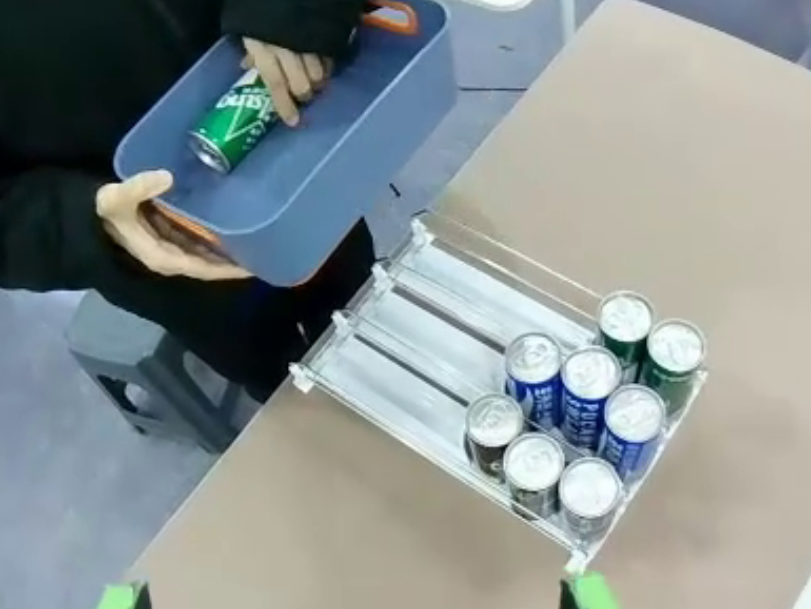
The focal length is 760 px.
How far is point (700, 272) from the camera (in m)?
0.802
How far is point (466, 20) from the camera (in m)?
2.330
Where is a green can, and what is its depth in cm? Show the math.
Pixel: (232, 129)
Opposite edges: (202, 161), (267, 89)
Size in pixels = √((267 - 202)² + (161 - 89)²) = 97 px
True size ≈ 8.8 cm
Distance = focal length · true size / size in pixels = 760 · 8.8 / 97 = 68.9 cm
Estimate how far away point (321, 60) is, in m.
0.669
